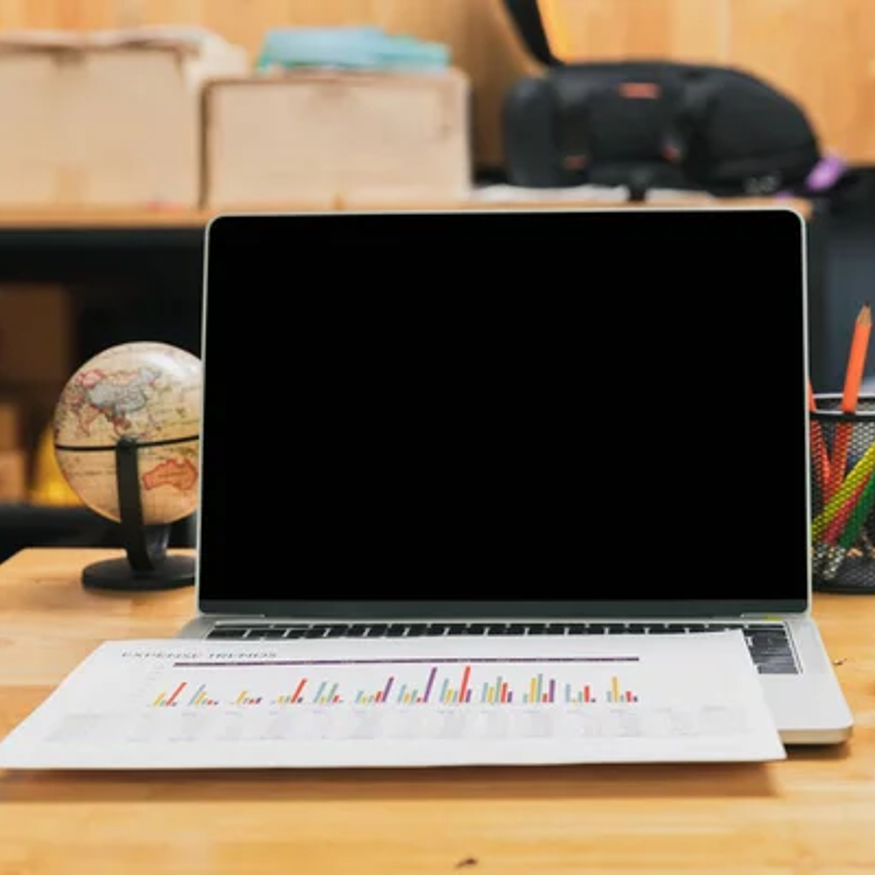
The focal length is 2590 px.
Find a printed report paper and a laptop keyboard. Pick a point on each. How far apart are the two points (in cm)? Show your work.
Printed report paper: at (403, 703), depth: about 115.6 cm
Laptop keyboard: at (757, 635), depth: about 125.7 cm
Gap across the image: about 16.7 cm
Depth gap = 125.7 - 115.6 = 10.1 cm
Straight-line distance = sqrt(gap across the image^2 + depth gap^2) = sqrt(16.7^2 + 10.1^2) = 19.5 cm
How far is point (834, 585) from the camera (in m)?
1.409
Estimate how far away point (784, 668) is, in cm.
120.5
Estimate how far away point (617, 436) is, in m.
1.299
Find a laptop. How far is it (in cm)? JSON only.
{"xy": [515, 429], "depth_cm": 130.7}
